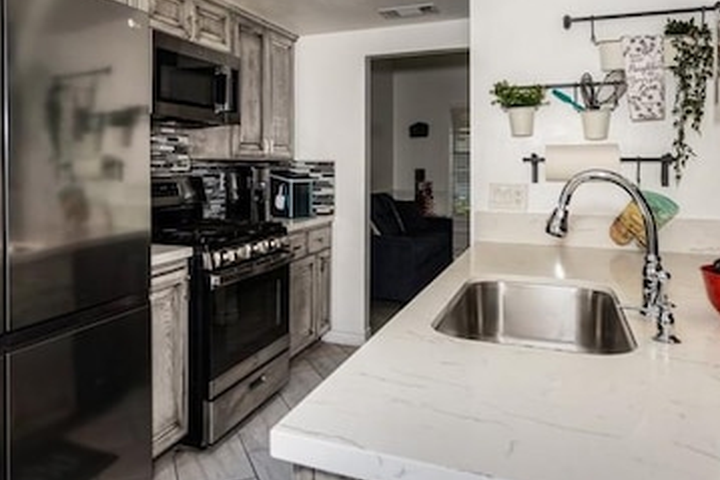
Question: Is the stainless steel appliance located at (229, 308) more than 14 ft from where the picture was taken? True or false?
Answer: False.

Question: What is the depth value of point (630, 129) in feet? Round it.
Answer: Approx. 9 ft.

Question: I need to know which of point (13, 352) and point (544, 9) is farther from the camera.
Answer: Point (544, 9).

Question: Estimate how far from the lens point (604, 209) is. Measure in feet. Round it.
Answer: Approx. 10 ft.

Question: For the log: distance between point (604, 209) and point (13, 352) in feet? Round it.
Answer: Approx. 8 ft.

